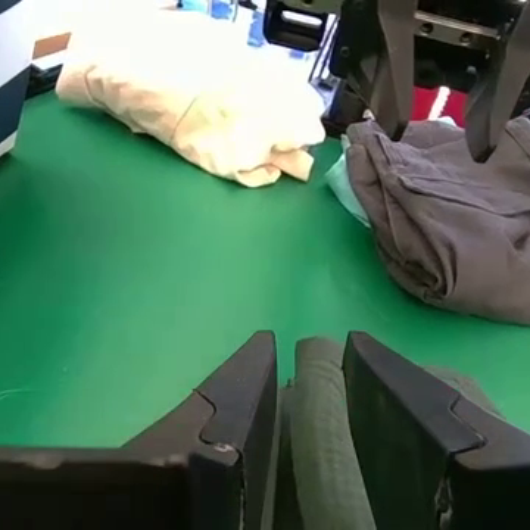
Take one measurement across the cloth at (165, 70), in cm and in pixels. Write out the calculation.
Real span ≈ 30.3 cm
Edge pixels: (76, 26), (312, 143)
Apparent span = sqrt((312 - 76)^2 + (143 - 26)^2) = 263 px
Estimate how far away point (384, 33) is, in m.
0.204
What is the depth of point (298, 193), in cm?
51.3
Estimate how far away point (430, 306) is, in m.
0.404
